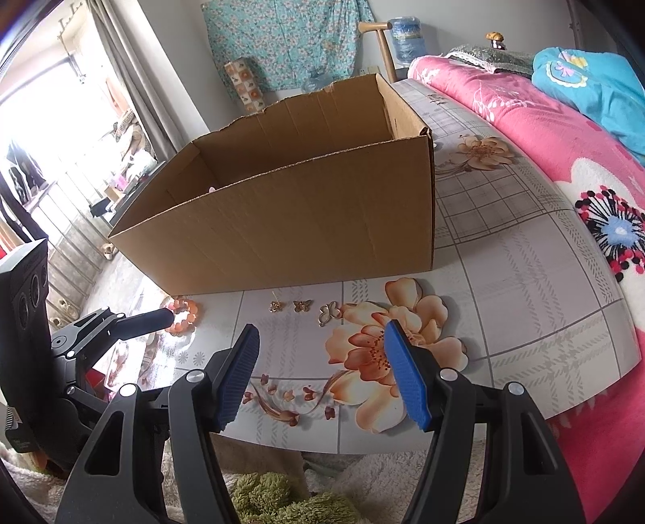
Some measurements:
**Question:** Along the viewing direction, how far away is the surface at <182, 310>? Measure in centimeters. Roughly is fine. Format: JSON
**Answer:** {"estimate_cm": 25}

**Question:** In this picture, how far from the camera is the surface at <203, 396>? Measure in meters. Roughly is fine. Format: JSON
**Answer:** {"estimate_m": 0.07}

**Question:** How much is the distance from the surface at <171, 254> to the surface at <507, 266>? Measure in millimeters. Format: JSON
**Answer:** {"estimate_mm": 279}

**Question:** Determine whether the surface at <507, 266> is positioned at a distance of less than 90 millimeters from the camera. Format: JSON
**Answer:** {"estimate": false}

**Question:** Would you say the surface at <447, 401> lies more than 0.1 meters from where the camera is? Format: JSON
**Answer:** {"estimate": false}

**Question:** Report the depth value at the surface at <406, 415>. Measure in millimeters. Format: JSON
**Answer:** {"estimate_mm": 125}

